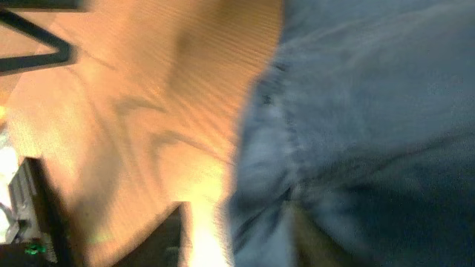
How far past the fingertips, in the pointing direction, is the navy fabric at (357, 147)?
6.4 cm.
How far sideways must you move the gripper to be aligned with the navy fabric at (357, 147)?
Right by 7.8 cm.
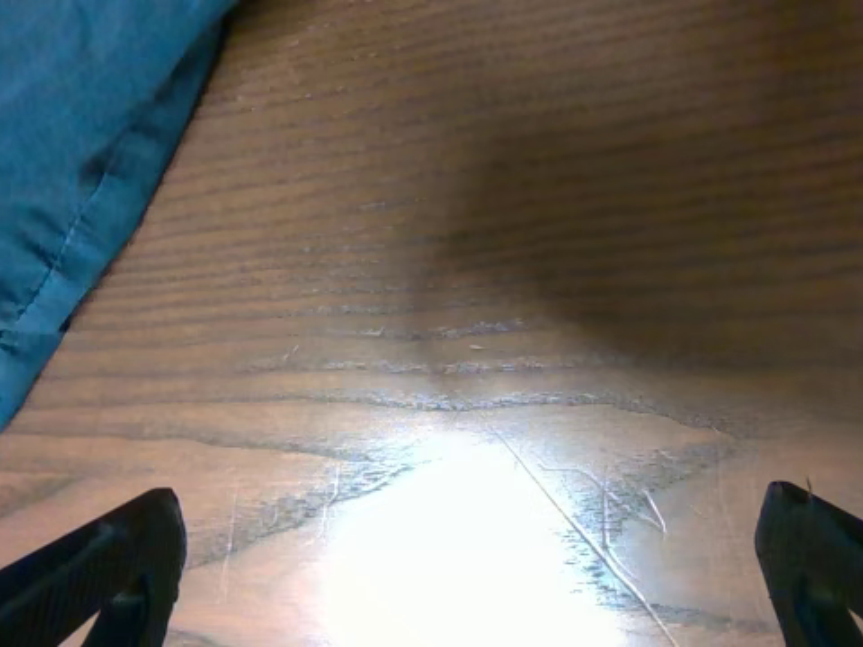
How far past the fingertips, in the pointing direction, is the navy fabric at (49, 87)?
11.5 cm.
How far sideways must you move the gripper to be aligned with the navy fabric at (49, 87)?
Left by 12.6 cm.
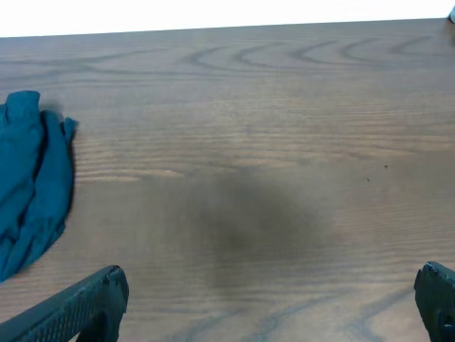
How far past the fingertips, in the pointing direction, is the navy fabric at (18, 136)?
30.1 cm.
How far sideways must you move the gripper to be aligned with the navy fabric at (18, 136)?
Left by 32.7 cm.
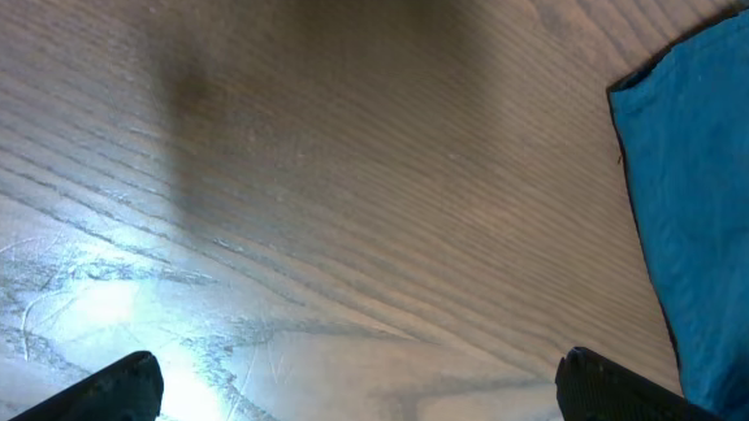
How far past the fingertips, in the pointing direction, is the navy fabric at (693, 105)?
20.0 cm.
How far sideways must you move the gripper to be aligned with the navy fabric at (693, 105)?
Right by 21.1 cm.
